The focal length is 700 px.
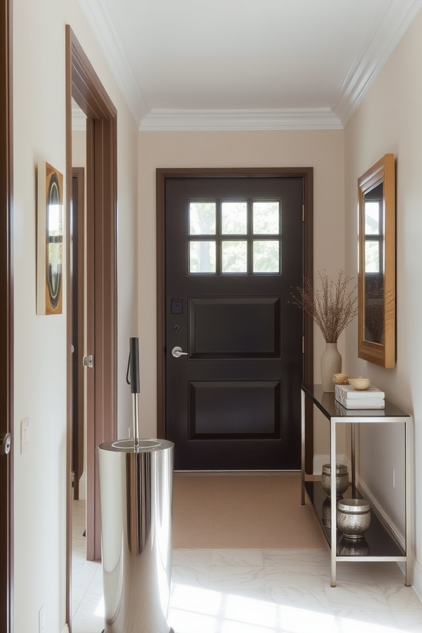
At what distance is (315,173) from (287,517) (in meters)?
2.46

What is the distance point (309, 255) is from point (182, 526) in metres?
2.18

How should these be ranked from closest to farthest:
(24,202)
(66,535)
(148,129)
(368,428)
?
1. (24,202)
2. (66,535)
3. (368,428)
4. (148,129)

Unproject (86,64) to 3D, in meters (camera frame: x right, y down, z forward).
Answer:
(-0.52, -1.05, 2.95)

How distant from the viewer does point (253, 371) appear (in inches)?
202

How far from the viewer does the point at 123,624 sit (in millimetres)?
2491

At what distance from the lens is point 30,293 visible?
2.07m

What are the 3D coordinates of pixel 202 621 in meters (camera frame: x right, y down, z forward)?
(-0.03, 1.23, 2.77)

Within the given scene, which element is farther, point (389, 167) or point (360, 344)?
point (360, 344)

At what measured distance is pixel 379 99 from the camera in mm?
3878

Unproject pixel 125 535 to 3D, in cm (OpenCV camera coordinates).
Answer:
(-30, 78, 244)

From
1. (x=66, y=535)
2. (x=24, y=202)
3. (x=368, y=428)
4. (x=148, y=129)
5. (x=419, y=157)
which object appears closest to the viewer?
(x=24, y=202)

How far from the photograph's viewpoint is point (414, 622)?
2746 millimetres

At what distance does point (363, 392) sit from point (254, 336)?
1.90 meters

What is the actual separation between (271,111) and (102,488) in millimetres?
3357

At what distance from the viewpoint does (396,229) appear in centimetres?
347

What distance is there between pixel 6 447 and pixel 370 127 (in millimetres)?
3156

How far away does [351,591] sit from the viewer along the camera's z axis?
307cm

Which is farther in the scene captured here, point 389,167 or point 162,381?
point 162,381

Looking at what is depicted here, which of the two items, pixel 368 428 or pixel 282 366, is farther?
pixel 282 366

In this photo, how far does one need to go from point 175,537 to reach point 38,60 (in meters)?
2.61

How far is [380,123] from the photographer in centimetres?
386

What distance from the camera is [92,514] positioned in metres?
3.48
